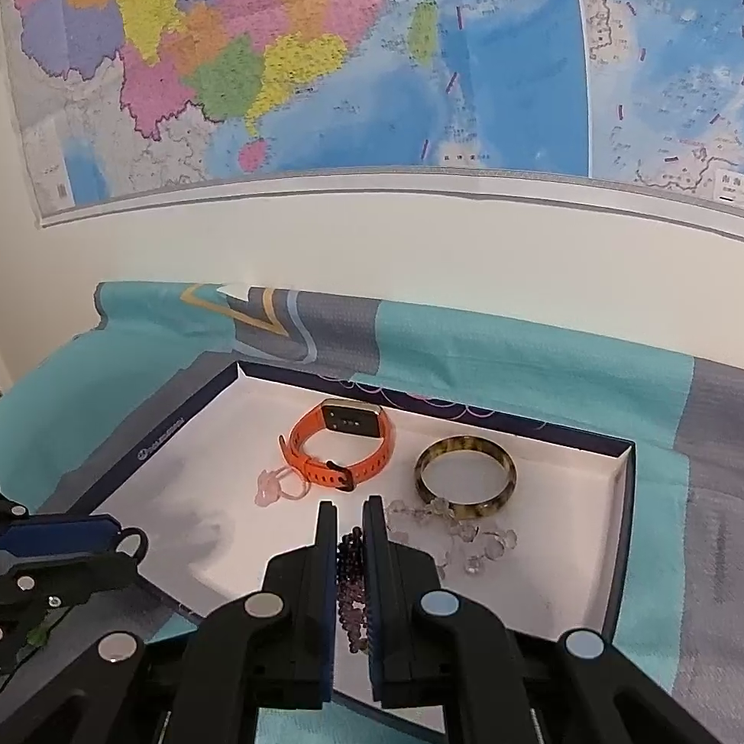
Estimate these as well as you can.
The breadth of the orange watch is about 68 mm.
The map at [200, 27] appears at a camera distance of 307 mm.
Looking through the camera, the orange watch is about 317 mm away.
